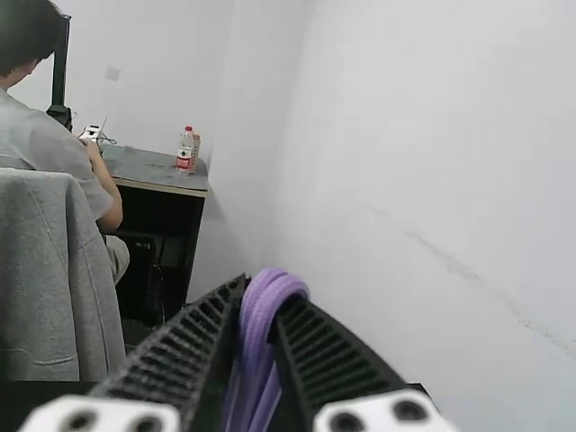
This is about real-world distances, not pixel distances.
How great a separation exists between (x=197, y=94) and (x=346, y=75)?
1067mm

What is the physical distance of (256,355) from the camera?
119 mm

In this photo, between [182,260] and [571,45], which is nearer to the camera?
[571,45]

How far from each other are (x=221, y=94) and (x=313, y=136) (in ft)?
2.689

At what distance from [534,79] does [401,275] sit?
0.413 m

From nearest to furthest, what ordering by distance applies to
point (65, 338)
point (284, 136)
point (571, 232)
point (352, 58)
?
point (571, 232) → point (65, 338) → point (352, 58) → point (284, 136)

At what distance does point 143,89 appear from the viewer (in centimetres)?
200.1

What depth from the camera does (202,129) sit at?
7.003 ft

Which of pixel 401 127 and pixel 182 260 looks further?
pixel 182 260

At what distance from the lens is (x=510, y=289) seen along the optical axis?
558mm

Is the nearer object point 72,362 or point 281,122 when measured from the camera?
point 72,362

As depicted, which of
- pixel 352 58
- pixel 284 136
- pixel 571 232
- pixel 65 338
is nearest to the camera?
pixel 571 232

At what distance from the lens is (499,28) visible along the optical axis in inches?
24.80

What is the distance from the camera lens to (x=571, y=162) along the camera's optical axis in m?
0.492

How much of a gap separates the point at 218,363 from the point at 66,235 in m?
0.712

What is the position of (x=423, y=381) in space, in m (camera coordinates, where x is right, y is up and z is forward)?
(0.246, -0.294, 0.714)

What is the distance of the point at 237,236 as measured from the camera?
2049mm

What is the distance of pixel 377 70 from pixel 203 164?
4.294 feet

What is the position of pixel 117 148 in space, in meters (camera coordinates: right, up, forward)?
(-0.824, 0.316, 2.045)

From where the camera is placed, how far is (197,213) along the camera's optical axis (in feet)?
6.565

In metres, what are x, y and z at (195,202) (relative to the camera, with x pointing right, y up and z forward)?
(-0.425, 0.045, 2.001)

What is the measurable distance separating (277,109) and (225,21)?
1.797ft

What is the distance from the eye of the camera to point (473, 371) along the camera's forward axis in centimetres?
60.6
